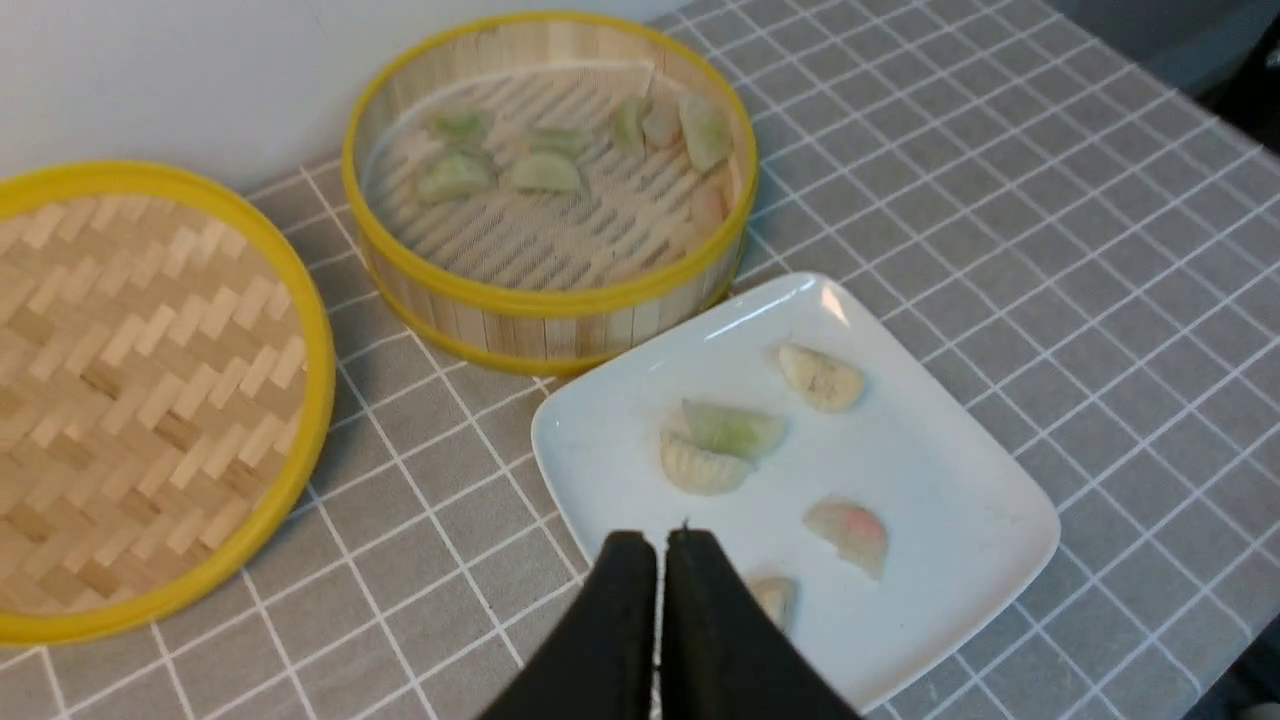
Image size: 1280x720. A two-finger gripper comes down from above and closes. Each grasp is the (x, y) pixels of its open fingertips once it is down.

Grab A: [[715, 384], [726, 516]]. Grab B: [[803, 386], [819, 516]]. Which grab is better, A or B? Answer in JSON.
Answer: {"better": "A", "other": "misses"}

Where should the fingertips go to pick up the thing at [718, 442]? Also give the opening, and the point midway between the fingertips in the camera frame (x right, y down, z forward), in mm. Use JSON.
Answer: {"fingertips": [[721, 502], [723, 399]], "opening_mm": 65, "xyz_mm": [45, 45, 514]}

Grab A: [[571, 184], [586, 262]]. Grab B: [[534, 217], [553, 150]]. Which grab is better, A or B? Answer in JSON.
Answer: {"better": "B", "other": "finger_hits_object"}

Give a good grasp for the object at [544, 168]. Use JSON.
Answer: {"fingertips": [[541, 146], [548, 220]]}

